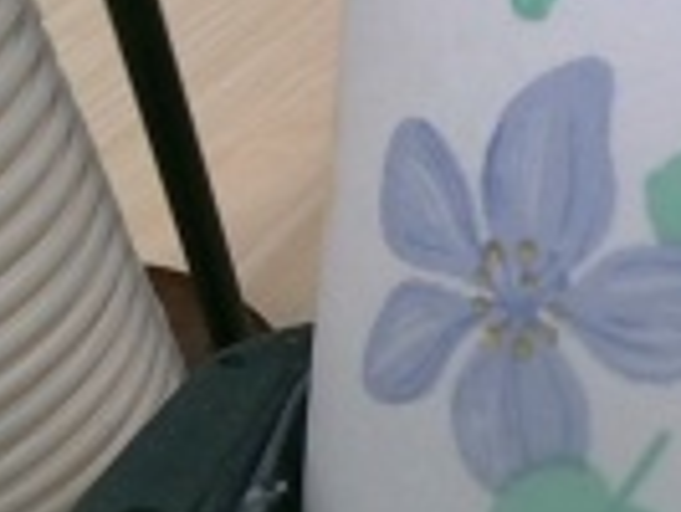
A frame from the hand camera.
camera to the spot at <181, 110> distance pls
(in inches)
6in.
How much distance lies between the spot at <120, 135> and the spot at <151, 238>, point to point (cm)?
5cm.
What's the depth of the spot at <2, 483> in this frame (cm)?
15cm.
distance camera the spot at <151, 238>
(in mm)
259mm.
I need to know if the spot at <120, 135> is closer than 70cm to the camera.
Yes.
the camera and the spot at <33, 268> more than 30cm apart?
No.
